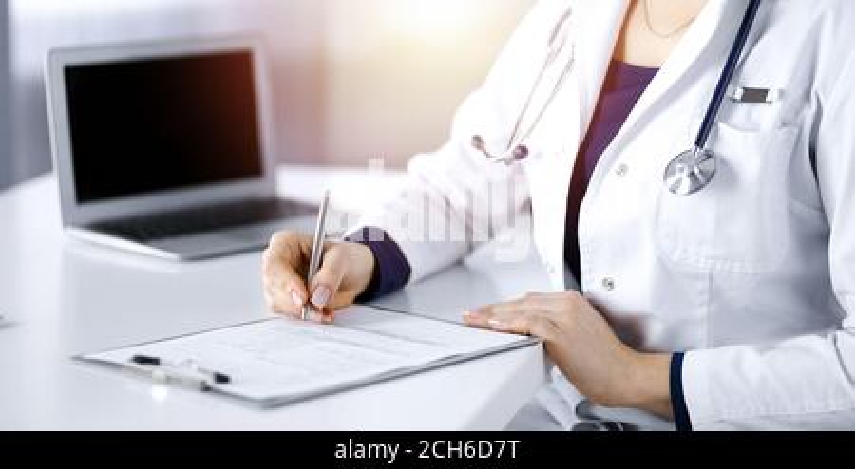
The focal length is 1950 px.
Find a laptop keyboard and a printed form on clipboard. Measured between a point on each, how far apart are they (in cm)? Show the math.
Laptop keyboard: pixel (204, 219), depth ~ 215.0 cm
Printed form on clipboard: pixel (310, 356), depth ~ 157.1 cm
Offset in the image plane ~ 19.1 cm
Depth offset = 215.0 - 157.1 = 57.9 cm
Distance = sqrt(offset in the image plane**2 + depth offset**2) = sqrt(19.1**2 + 57.9**2) = 61.0 cm
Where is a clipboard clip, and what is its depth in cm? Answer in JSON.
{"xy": [179, 373], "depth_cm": 151.4}
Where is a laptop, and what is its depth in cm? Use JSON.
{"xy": [168, 147], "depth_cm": 220.9}
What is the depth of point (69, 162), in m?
2.113
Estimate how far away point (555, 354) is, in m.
1.655
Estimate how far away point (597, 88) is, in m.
1.808
